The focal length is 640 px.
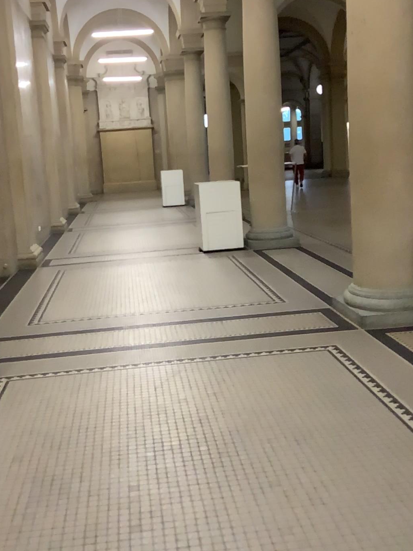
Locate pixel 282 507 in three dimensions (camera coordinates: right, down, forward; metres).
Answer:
(0.31, 0.94, 2.69)

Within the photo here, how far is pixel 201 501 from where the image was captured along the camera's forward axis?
9.06 ft

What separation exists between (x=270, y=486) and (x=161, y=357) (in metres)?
1.89

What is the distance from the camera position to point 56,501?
9.24 ft

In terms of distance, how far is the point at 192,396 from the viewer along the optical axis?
390 cm

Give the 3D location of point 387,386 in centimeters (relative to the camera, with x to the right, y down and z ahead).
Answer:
(106, 65, 384)

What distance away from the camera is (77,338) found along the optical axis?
4.89 m

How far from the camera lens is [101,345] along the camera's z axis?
15.8 ft

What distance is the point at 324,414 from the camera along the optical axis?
354cm

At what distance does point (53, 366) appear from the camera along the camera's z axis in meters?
4.53

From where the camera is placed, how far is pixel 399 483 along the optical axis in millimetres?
2832

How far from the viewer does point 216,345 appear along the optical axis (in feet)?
15.7

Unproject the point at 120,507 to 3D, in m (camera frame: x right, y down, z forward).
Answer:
(-0.37, 0.97, 2.75)
